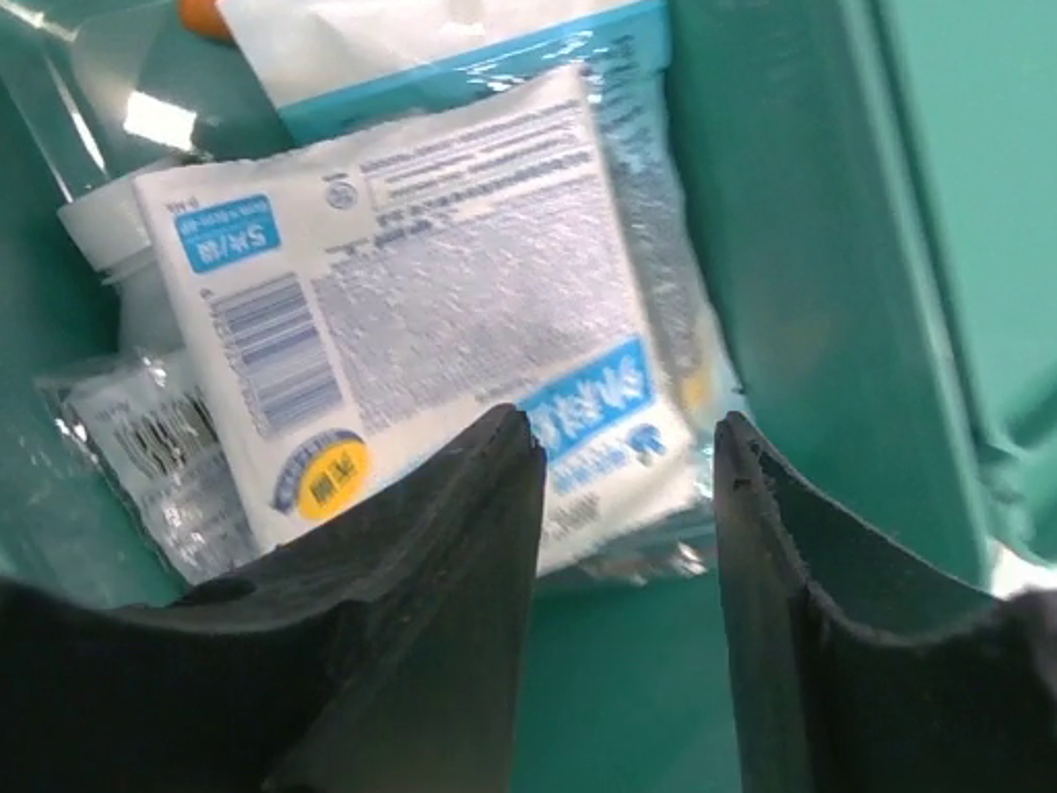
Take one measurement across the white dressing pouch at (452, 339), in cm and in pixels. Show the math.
True size ≈ 8.8 cm
Endpoints: (214, 416), (637, 280)
Size in pixels = √((637 - 214)² + (416 - 280)²) = 444 px
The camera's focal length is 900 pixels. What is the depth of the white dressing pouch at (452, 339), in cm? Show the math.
Distance from the camera = focal length × true size / size in pixels = 900 × 8.8 / 444 = 17.8 cm
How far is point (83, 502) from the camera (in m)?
0.15
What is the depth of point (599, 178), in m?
0.19
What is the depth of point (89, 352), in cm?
19.1
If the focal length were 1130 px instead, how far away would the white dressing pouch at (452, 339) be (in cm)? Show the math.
Distance from the camera = focal length × true size / size in pixels = 1130 × 8.8 / 444 = 22.4 cm
